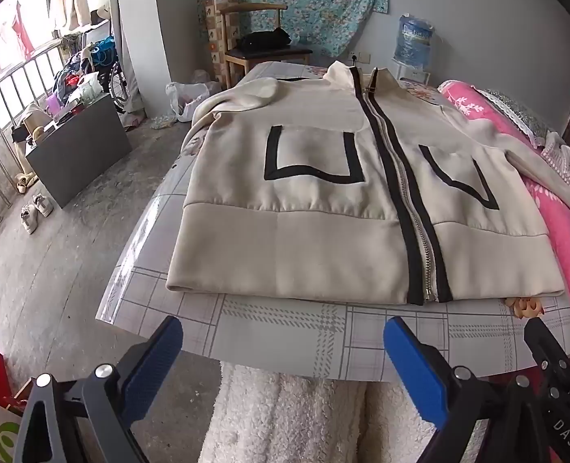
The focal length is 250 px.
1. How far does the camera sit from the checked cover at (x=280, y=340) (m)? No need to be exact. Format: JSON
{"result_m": 0.17}
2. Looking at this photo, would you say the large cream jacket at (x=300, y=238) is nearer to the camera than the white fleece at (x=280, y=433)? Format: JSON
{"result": false}
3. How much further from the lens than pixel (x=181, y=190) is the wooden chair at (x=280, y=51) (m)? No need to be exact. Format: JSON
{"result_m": 0.79}
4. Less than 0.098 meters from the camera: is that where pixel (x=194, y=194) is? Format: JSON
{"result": false}
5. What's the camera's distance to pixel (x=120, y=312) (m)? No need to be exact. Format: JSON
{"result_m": 0.18}
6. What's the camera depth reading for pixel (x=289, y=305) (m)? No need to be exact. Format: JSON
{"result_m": 0.19}
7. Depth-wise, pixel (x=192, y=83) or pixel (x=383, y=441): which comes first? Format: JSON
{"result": "pixel (x=383, y=441)"}
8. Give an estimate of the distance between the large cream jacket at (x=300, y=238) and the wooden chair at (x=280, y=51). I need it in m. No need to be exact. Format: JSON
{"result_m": 1.27}
